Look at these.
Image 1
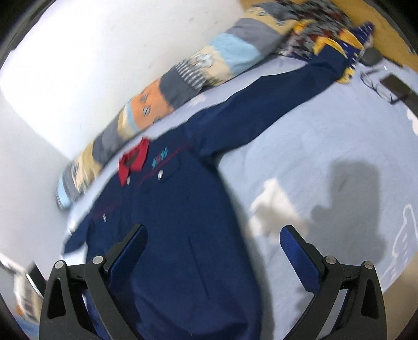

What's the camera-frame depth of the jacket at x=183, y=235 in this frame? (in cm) 23.5 centimetres
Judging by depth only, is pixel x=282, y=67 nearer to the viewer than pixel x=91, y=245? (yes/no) No
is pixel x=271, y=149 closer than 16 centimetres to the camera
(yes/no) No
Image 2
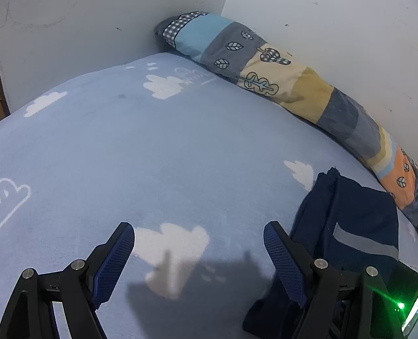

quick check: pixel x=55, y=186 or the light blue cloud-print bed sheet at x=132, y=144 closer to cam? Pixel x=55, y=186
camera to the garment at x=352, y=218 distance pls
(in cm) 29.2 centimetres
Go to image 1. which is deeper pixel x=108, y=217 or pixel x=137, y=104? Pixel x=137, y=104
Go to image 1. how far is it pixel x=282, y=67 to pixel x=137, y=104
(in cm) 58.8 centimetres
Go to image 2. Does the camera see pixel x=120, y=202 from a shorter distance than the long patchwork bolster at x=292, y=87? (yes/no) Yes
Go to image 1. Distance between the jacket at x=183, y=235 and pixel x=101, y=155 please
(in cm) 69.5 centimetres
